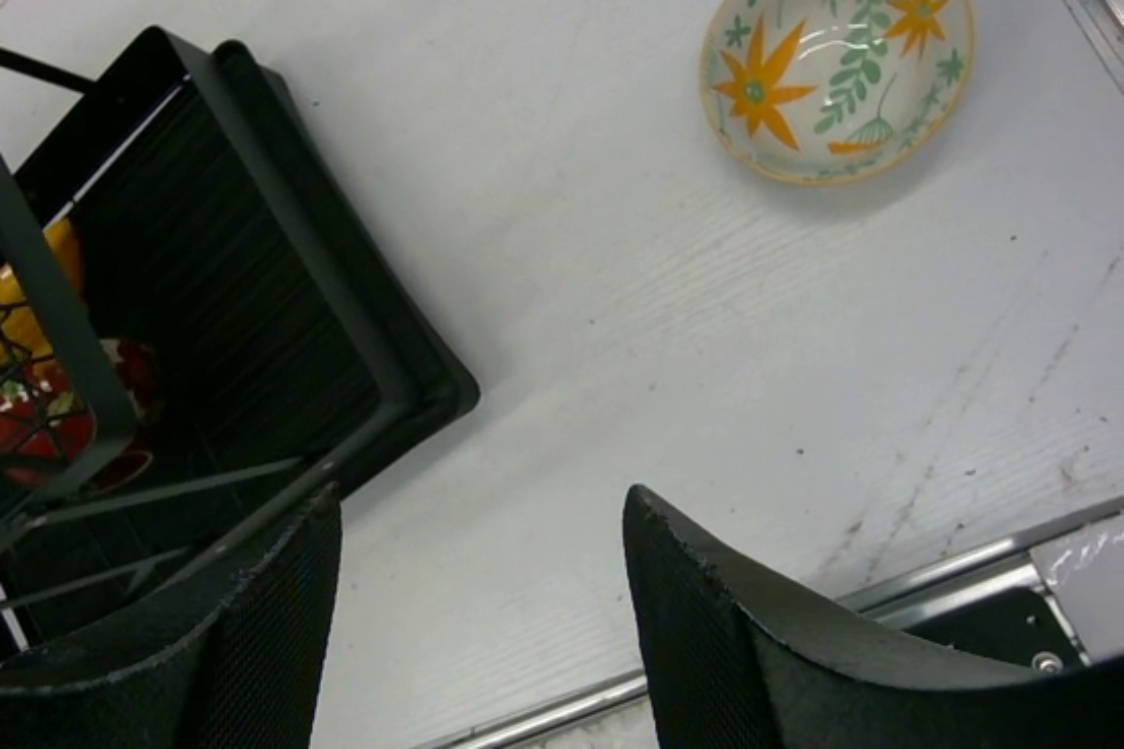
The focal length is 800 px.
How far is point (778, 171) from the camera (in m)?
0.394
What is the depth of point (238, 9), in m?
0.570
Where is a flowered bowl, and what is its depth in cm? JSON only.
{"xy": [838, 55], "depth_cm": 41.3}
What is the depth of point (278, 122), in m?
0.497
